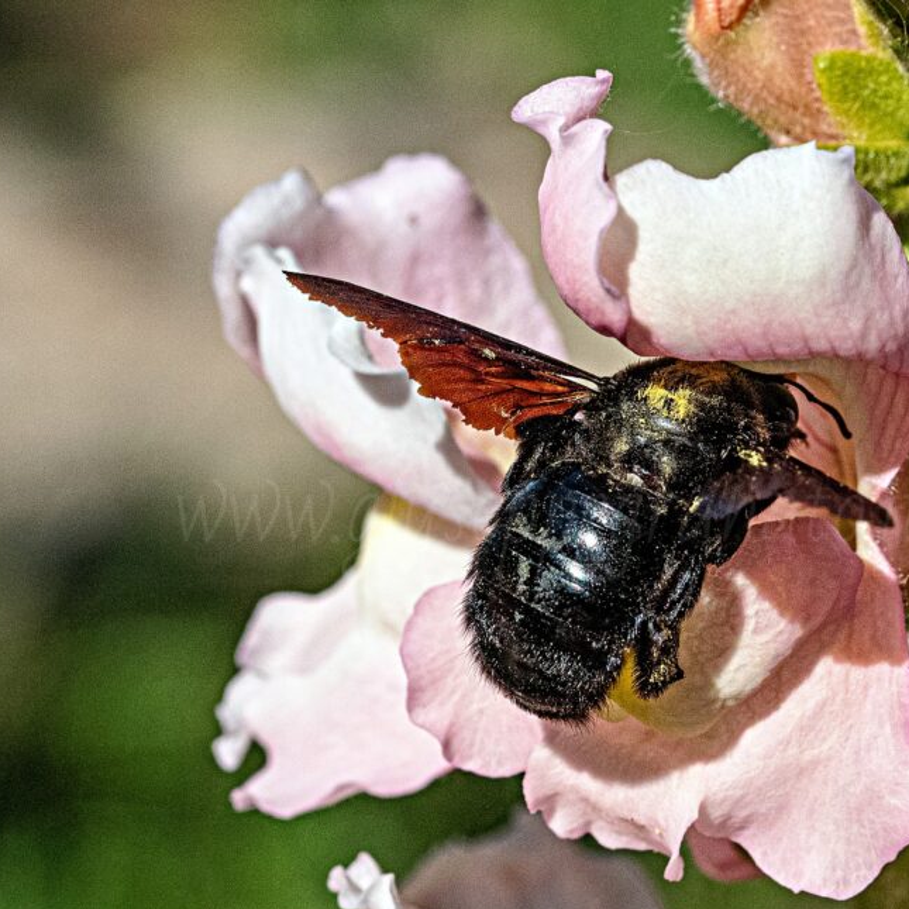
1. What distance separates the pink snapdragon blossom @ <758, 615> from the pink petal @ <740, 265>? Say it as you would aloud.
eighteen millimetres
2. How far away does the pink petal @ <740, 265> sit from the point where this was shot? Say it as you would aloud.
one hundred twenty-four millimetres
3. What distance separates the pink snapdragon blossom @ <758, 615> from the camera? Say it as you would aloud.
one hundred thirty-four millimetres
